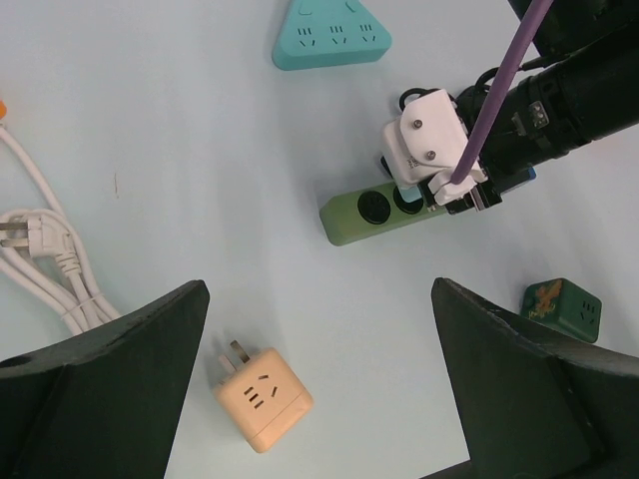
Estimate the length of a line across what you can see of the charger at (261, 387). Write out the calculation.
Real size ≈ 5.6 cm
Opposite edges: (228, 412), (289, 367)
Size in pixels = √((289 − 228)² + (412 − 367)²) = 76 px
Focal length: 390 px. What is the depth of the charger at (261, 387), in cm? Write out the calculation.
Distance = focal length × real size ÷ size in pixels = 390 × 5.6 ÷ 76 = 28.7 cm
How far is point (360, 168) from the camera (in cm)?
45.1
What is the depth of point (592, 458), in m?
0.066
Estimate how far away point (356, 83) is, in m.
0.486
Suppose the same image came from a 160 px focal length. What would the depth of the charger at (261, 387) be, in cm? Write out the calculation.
Distance = focal length × real size ÷ size in pixels = 160 × 5.6 ÷ 76 = 11.8 cm
